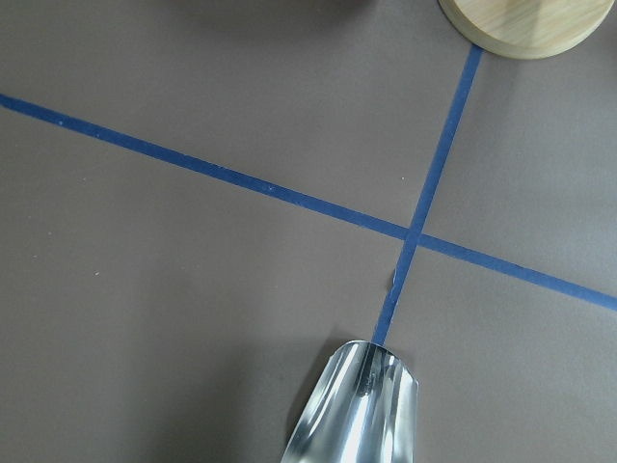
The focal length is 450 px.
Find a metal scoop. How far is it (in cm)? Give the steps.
Position in the image: (359, 415)
Endpoints: (308, 401), (416, 401)
Span in the image = 416 - 308 = 108 px
True span ≈ 8.4 cm
Depth = focal length · true span / span in the image = 450 · 8.4 / 108 = 35.0 cm
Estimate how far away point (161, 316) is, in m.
0.35
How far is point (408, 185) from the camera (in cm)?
35.0
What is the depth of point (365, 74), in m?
0.35
